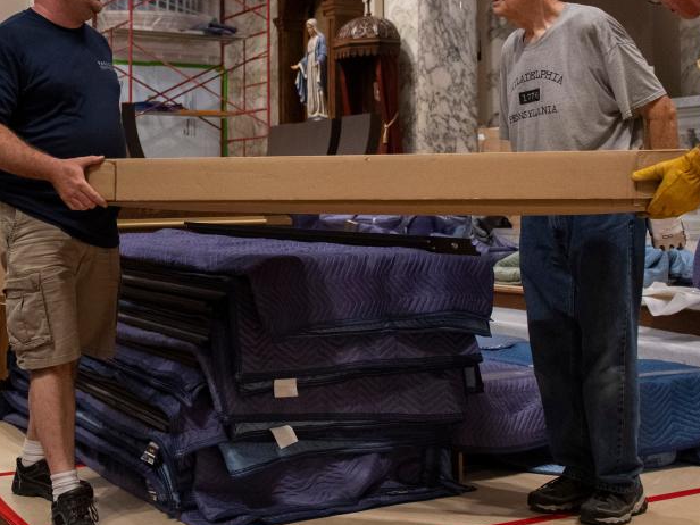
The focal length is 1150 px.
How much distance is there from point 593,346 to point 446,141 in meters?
7.50

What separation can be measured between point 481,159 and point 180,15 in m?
12.2

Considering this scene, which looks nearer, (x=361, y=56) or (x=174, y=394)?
(x=174, y=394)

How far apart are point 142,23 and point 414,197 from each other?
12111mm

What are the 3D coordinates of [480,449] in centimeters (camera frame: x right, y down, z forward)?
(36, 51, 321)

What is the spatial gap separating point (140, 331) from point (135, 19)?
11.1m

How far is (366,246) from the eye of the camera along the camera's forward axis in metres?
3.22

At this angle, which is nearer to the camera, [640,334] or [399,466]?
[399,466]

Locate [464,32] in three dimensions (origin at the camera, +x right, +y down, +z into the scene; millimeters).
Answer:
(1015, -2045, 10197)

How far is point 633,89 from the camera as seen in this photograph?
2.76 meters

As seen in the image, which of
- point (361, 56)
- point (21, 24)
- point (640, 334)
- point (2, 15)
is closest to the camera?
point (21, 24)

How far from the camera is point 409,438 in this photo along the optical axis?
3.05m

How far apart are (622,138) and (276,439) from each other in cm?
111

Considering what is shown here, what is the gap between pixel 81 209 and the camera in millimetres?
2523

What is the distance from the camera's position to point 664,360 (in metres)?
3.88

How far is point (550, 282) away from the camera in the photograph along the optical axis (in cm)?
288

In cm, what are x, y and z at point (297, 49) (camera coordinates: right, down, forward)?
(-61, -245, 1317)

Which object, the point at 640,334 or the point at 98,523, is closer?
the point at 98,523

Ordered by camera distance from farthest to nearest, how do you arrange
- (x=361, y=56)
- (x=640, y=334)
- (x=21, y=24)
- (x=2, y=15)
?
(x=2, y=15), (x=361, y=56), (x=640, y=334), (x=21, y=24)

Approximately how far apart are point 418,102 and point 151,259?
734 centimetres

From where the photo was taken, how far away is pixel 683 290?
14.9 ft

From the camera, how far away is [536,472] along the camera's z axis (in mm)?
3346

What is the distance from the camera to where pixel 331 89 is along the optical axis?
37.7ft
